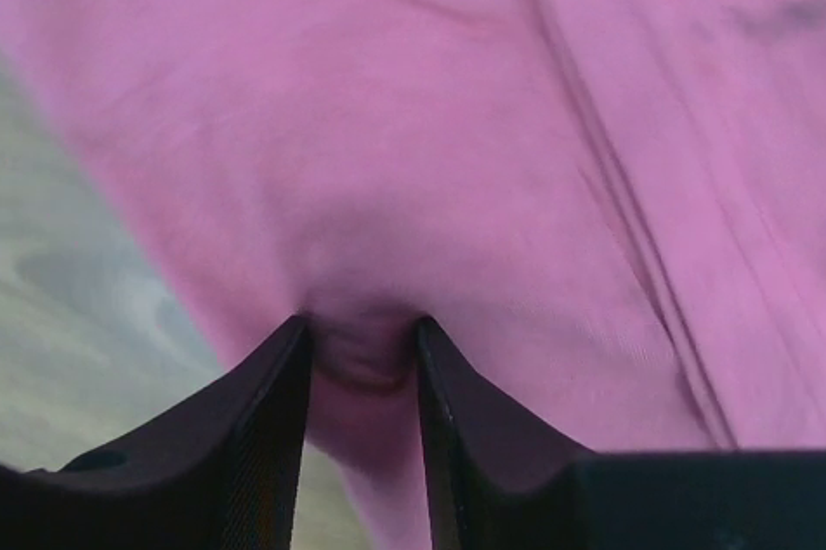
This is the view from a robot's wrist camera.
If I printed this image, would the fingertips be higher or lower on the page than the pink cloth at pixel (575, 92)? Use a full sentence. The fingertips are lower in the image.
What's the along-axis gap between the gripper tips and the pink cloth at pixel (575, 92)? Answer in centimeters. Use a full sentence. The along-axis distance from the fingertips to the pink cloth at pixel (575, 92) works out to 2.9 cm.
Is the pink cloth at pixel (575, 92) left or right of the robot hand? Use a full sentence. For alignment with the pink cloth at pixel (575, 92), the direction of travel is right.
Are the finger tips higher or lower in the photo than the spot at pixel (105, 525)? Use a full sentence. The finger tips are higher in the photo.
